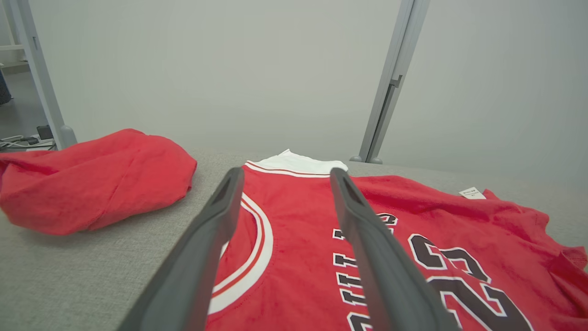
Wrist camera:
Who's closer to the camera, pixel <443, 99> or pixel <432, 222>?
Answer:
pixel <432, 222>
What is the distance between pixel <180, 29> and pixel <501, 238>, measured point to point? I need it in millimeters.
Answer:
749 millimetres
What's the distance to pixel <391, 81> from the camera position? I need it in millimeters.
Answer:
628 millimetres
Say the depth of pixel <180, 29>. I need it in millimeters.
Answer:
564 millimetres
